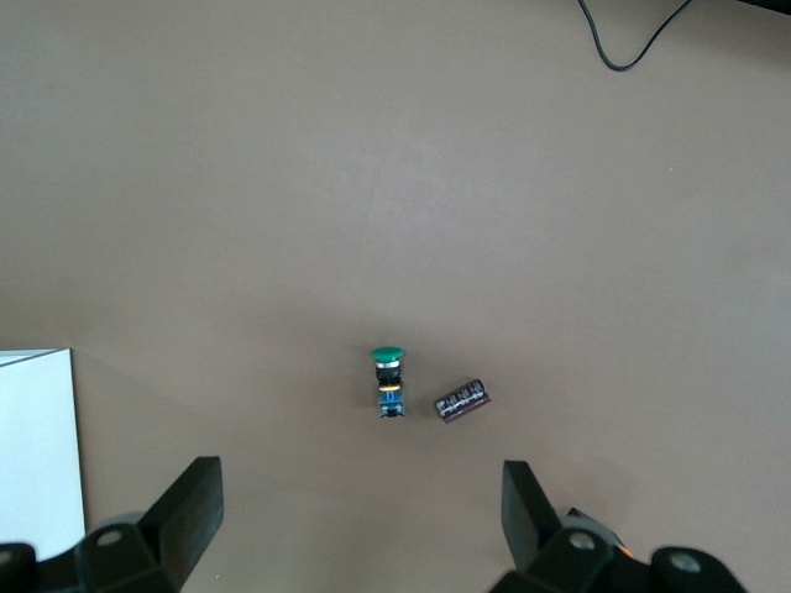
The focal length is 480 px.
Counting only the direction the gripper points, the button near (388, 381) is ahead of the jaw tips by 15 inches.
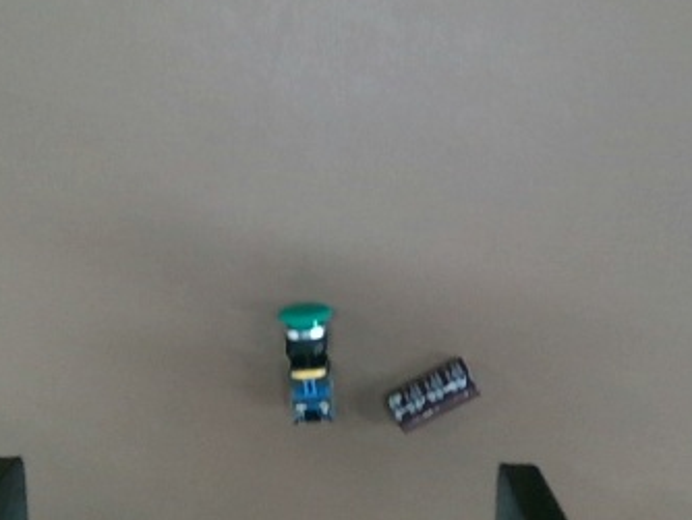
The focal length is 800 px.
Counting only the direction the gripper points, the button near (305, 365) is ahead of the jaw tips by 15 inches.
